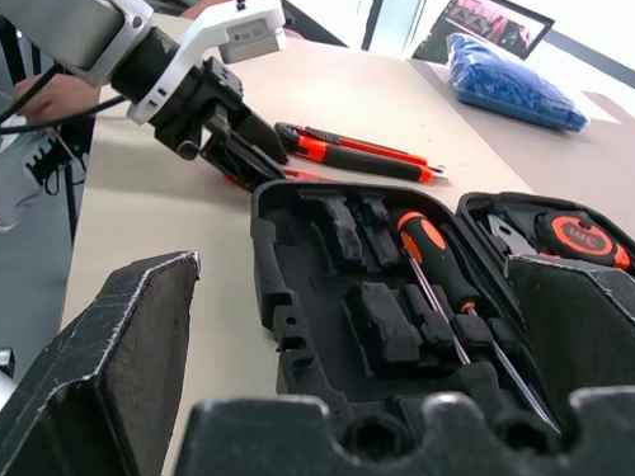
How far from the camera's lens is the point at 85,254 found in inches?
10.85

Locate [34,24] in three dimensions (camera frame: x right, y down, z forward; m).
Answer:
(-0.158, -0.119, 0.281)

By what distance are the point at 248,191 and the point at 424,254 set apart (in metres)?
0.134

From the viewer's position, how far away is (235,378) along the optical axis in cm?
23.6

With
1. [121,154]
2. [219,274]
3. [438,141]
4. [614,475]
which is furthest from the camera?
[438,141]

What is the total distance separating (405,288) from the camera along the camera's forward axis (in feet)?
0.938

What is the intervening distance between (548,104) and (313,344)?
536mm

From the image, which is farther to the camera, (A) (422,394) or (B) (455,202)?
(B) (455,202)

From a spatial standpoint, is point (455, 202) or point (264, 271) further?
point (455, 202)

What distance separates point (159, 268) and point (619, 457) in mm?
68

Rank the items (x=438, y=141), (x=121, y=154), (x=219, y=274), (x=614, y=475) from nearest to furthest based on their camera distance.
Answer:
(x=614, y=475)
(x=219, y=274)
(x=121, y=154)
(x=438, y=141)

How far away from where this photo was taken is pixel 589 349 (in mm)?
74

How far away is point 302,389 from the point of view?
0.208 metres

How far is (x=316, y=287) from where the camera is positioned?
287 millimetres

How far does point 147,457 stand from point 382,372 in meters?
0.186

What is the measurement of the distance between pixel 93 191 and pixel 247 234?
10.1 centimetres

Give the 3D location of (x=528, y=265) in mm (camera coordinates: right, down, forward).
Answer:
(40, 5, 93)

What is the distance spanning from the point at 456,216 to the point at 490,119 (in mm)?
327

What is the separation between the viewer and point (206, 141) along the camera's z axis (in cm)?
34.0

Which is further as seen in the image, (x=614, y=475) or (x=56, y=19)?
(x=56, y=19)

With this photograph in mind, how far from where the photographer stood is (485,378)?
23.4 centimetres

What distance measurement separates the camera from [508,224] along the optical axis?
0.376m

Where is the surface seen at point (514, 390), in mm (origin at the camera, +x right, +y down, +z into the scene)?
(100, 77, 248)
